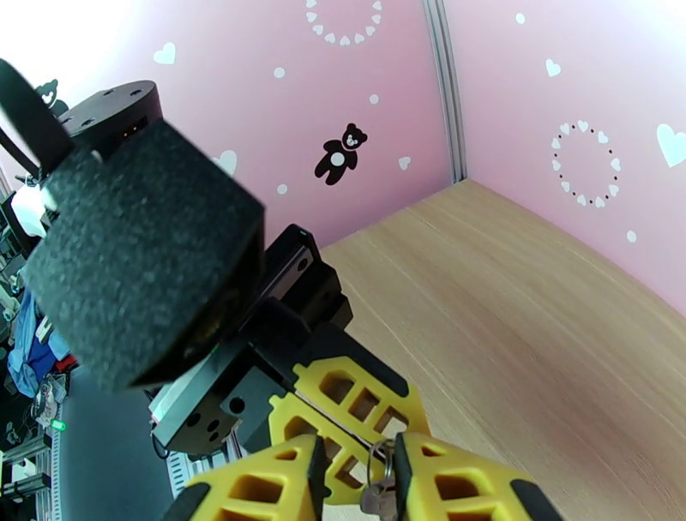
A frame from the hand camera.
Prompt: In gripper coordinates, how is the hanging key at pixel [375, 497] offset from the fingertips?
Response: right by 0.4 centimeters, then down by 3.1 centimeters, then forward by 0.0 centimeters

